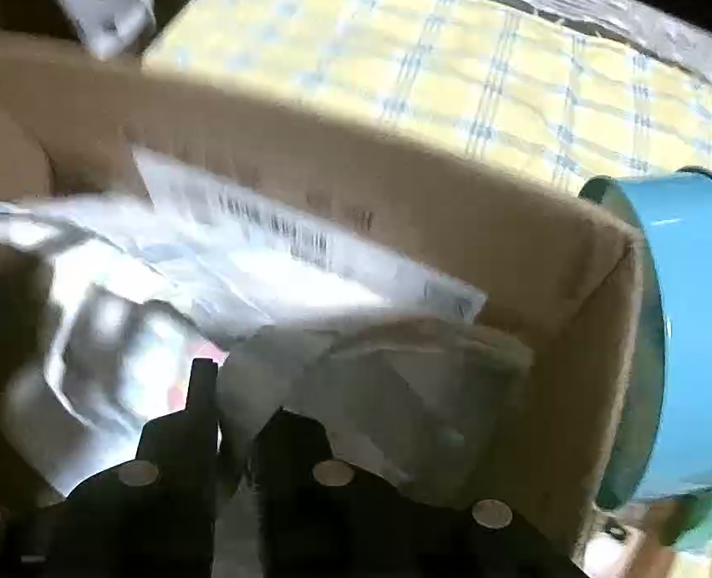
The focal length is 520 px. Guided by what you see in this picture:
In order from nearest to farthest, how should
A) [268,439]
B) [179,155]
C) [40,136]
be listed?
[268,439]
[179,155]
[40,136]

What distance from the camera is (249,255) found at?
0.181 m

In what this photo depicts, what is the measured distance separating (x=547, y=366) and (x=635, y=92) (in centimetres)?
21.6

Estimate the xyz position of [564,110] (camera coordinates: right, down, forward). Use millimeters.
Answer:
(119, -91, 254)

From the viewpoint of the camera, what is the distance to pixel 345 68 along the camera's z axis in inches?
10.45

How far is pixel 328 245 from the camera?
162 mm

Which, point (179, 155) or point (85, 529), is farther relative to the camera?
point (179, 155)

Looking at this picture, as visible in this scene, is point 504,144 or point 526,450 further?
point 504,144

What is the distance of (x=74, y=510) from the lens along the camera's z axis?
0.214 feet

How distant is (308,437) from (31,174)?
0.582ft

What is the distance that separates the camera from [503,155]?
0.240 metres

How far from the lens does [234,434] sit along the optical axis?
10.5 centimetres

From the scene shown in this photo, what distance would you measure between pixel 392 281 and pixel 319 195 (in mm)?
37

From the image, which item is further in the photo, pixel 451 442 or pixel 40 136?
pixel 40 136

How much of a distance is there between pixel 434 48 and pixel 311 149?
18.5 centimetres

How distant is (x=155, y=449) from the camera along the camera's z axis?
0.088 meters

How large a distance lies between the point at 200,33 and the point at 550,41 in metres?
0.222

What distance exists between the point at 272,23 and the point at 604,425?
0.289 metres

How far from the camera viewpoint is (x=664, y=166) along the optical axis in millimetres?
241

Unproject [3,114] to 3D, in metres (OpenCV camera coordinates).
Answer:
(-0.142, -0.072, 0.166)

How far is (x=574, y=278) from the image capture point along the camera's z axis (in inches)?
4.79

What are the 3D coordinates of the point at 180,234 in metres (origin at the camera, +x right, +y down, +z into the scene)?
(-0.067, -0.021, 0.187)

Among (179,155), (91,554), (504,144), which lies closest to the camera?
(91,554)
